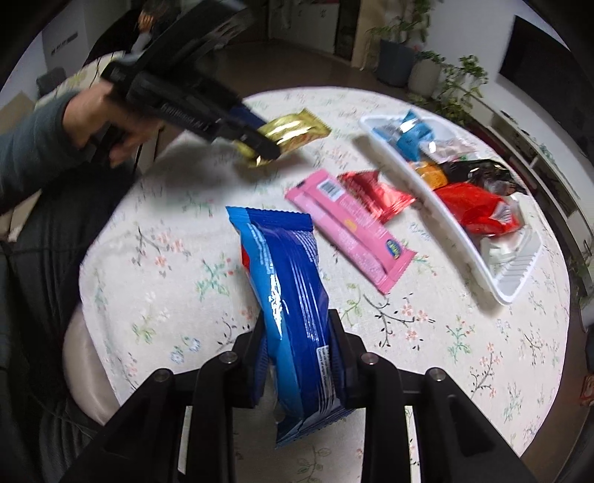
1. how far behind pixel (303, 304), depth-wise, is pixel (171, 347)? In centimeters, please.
3.3
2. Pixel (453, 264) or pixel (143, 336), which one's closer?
pixel (143, 336)
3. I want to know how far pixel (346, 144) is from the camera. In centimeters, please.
28.5
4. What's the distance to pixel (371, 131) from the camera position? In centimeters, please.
25.1
